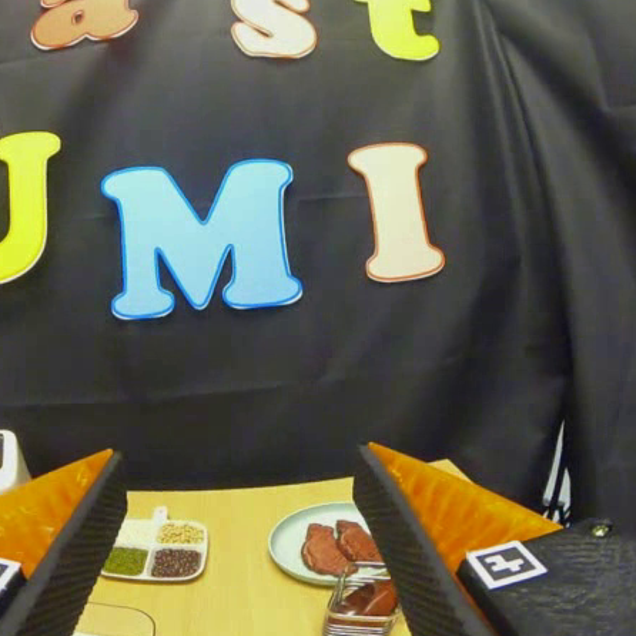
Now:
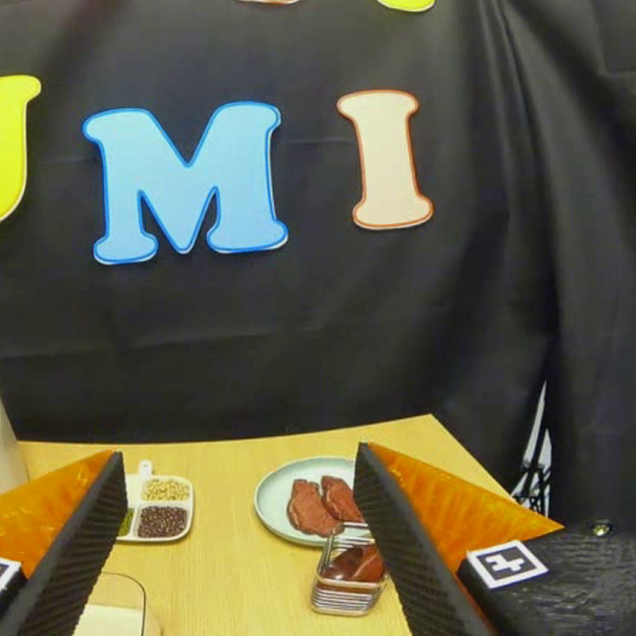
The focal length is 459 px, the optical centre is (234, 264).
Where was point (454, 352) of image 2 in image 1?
[470, 400]
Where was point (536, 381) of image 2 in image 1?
[554, 423]
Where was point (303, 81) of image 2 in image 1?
[313, 137]
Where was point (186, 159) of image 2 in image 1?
[201, 216]
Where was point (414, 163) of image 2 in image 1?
[424, 214]
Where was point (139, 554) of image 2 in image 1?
[150, 591]
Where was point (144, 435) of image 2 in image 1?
[161, 483]
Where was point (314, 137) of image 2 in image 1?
[326, 193]
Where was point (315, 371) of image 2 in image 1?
[331, 421]
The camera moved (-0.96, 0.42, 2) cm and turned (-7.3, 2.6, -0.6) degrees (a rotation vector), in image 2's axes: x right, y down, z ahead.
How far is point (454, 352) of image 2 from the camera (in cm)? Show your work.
In image 1: (470, 400)
Lens distortion: too large to triangulate
Depth by eye ≈ 85.6 cm
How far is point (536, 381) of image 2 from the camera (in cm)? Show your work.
In image 1: (554, 423)
Lens distortion: too large to triangulate
Depth by eye ≈ 80.4 cm
